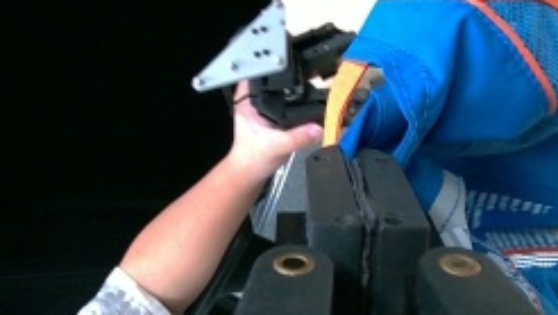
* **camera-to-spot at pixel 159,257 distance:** 0.5 metres
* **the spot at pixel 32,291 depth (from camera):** 1.3 metres
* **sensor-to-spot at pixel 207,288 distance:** 0.5 metres
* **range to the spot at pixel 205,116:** 1.4 metres
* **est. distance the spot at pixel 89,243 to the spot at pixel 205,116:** 0.5 metres
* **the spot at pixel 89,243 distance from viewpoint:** 1.5 metres
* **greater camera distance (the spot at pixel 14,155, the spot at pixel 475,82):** The spot at pixel 14,155
